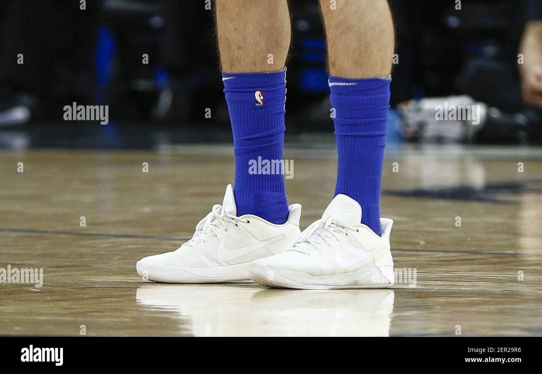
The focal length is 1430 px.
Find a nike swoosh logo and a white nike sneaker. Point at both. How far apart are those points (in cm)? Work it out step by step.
Nike swoosh logo: pixel (244, 249), depth ≈ 271.6 cm
White nike sneaker: pixel (222, 246), depth ≈ 271.6 cm
Difference across the image ≈ 4.3 cm
Depth difference = 271.6 - 271.6 = 0.0 cm
Total distance = sqrt(difference across the image^2 + depth difference^2) = sqrt(4.3^2 + 0.0^2) = 4.3 cm
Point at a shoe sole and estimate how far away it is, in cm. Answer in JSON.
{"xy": [324, 281], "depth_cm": 261.7}
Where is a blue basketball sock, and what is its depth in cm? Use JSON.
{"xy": [360, 140], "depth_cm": 268.2}
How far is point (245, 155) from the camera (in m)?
2.77
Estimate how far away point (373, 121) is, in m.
2.68
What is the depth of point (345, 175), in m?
2.68
